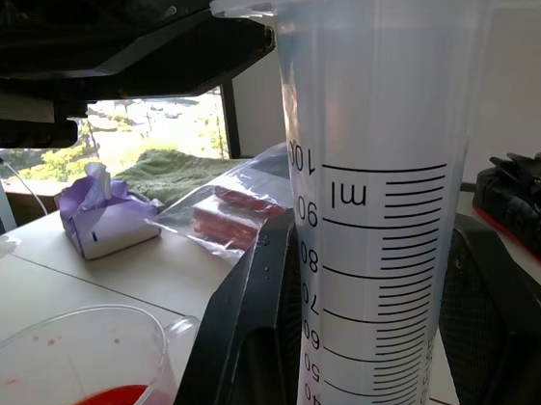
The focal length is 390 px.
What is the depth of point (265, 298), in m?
0.062
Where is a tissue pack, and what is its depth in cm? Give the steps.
Pixel: (100, 221)
Opposite edges: (92, 162), (125, 248)
Size in pixels = √((125 − 92)² + (248 − 162)²) = 92 px
Real size ≈ 11.6 cm
Depth = focal length × real size / size in pixels = 390 × 11.6 / 92 = 49.2 cm
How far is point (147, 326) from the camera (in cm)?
20.6
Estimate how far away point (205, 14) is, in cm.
7.2
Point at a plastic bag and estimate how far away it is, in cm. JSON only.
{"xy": [227, 214], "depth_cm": 44.9}
